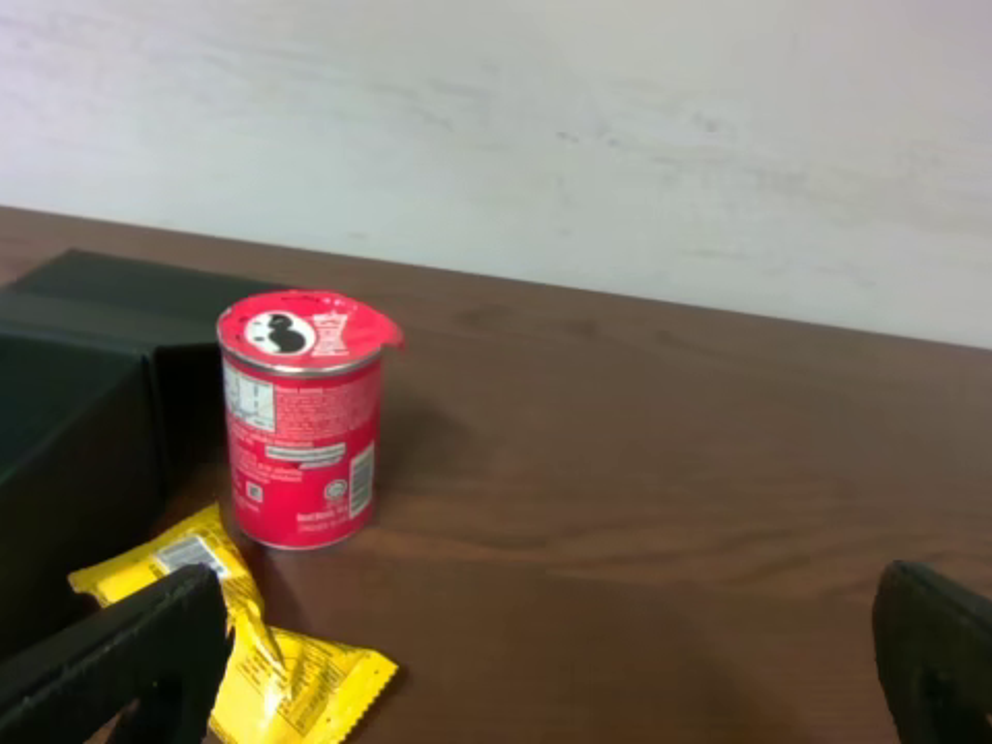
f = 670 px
Tell me whether the red can near (304, 339) is left or right of the end effector.

Left.

Is the yellow packet near (304, 683) rightward of where the gripper currently is? Return a boolean.

False

Robot self-check: advance 300 millimetres in gripper direction; still short of the red can near (304, 339)? Return a boolean.

False

